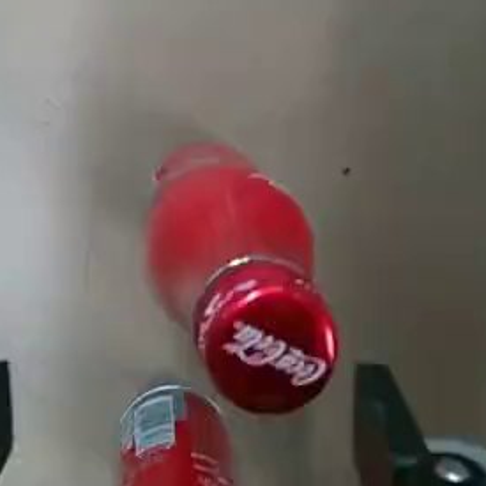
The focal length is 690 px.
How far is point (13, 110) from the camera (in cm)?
30.2
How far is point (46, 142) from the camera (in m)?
0.305
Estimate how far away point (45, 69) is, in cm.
30.1
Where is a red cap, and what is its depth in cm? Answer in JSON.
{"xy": [264, 324], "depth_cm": 13.7}
